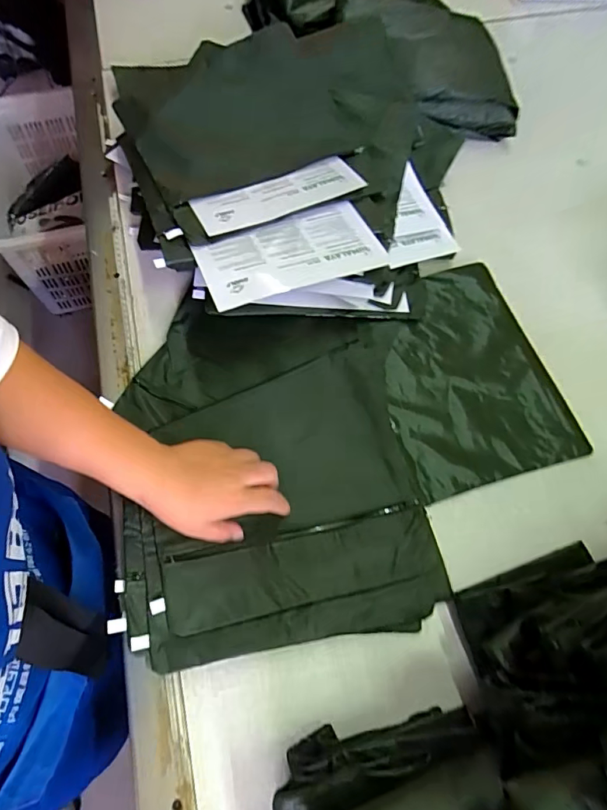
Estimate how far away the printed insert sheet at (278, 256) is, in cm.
51.6
